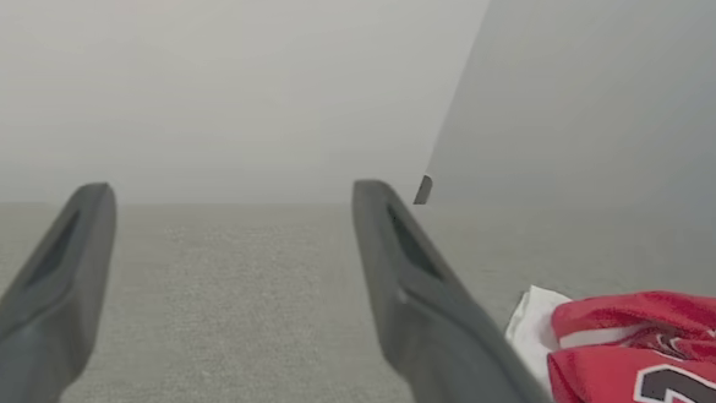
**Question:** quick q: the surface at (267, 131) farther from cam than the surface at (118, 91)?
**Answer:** yes

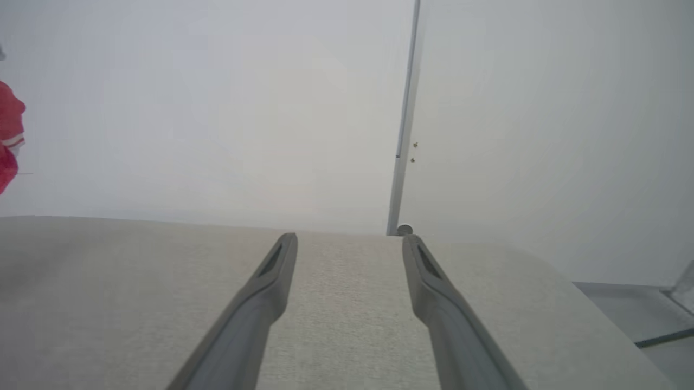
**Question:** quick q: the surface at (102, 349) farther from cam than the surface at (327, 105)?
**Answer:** no

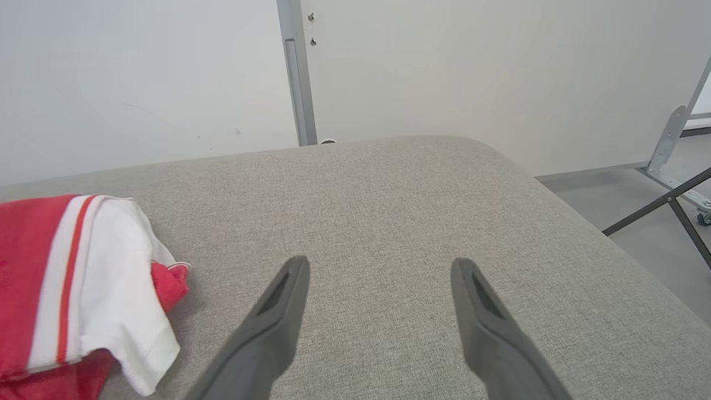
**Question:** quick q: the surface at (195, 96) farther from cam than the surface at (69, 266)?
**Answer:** yes

